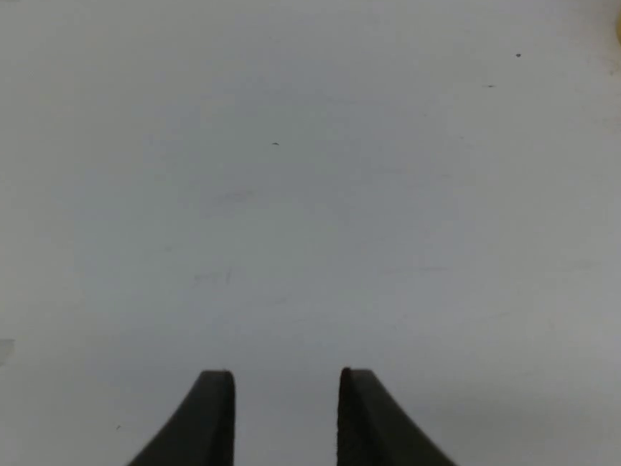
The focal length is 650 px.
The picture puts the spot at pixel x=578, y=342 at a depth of 266mm.
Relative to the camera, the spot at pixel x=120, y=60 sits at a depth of 420mm.
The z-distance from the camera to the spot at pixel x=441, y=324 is 270mm.
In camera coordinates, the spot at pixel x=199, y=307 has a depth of 271mm.
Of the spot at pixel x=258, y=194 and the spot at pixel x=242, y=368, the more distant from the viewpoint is the spot at pixel x=258, y=194.
